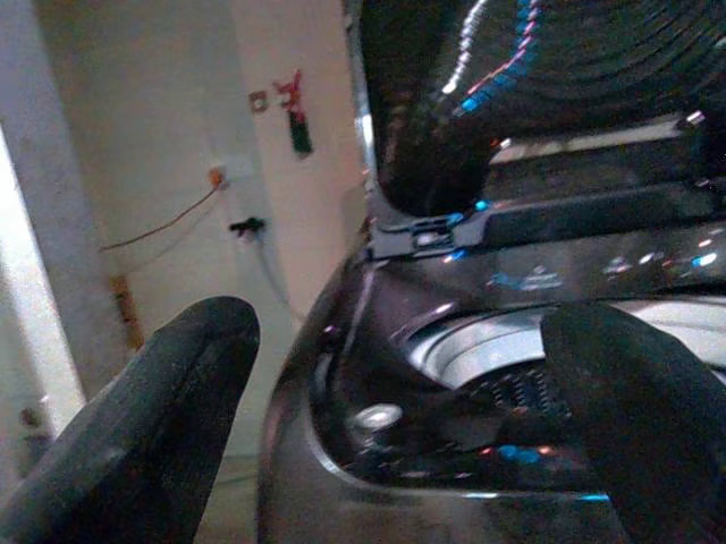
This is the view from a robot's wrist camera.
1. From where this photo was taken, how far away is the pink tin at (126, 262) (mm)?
Pink tin not visible
2. Can you see the open washing machine? Yes or no?
Yes
3. From where this photo was taken, how far away is the point at (469, 121) (mm)?
530
4. Who is nearer to the camera, the point at (622, 280) or the point at (651, 385)?
point at (651, 385)
